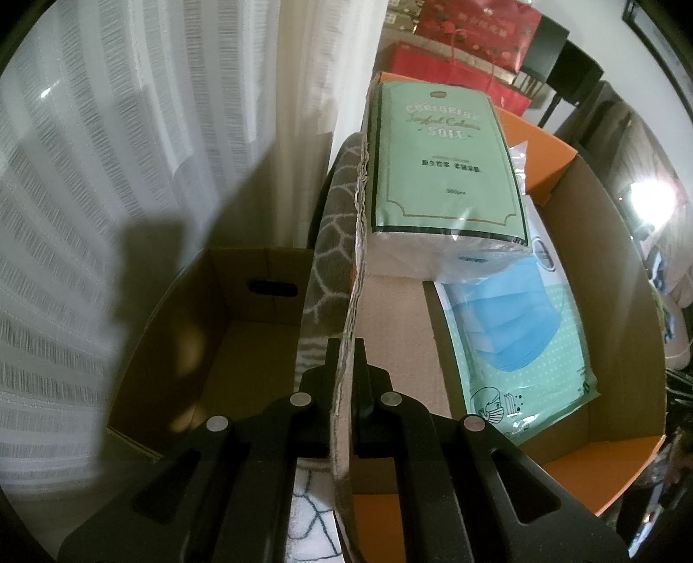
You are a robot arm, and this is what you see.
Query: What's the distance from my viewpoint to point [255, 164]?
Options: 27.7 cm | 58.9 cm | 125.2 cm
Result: 27.7 cm
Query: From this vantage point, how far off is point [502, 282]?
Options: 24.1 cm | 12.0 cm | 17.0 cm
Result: 17.0 cm
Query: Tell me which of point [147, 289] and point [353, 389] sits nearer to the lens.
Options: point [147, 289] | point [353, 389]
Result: point [353, 389]
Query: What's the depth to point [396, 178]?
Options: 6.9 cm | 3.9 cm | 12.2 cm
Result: 12.2 cm
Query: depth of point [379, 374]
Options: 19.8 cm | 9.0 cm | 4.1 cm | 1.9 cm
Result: 9.0 cm
